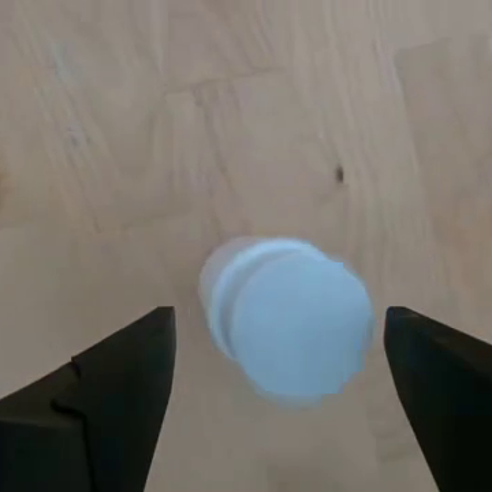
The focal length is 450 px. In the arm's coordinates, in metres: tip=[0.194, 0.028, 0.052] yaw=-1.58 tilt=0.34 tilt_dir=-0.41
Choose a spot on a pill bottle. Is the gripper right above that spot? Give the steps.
Pill bottle: at (284, 317)
Where the gripper would land: (279, 323)
Gap right in the image ≈ -0.001 m
Gap up in the image ≈ 0.004 m
Image right, in the arm's axes = (cos(yaw), sin(yaw)) = (cos(-1.58), sin(-1.58)) = (-0.009, -1.000)
Image up, in the arm's axes = (-sin(yaw), cos(yaw)) = (1.000, -0.009)
Move = gap right × image right + gap up × image up = -0.001 × (-0.009, -1.000) + 0.004 × (1.000, -0.009) = (0.004, 0.001) m
New position = tip + move = (0.194, 0.028) + (0.004, 0.001) = (0.198, 0.029) m
Length of the move = √(0.004² + 0.001²) = 0.004 m
Lined up (within 0.02 m)? 0.004 < 0.02, so yes
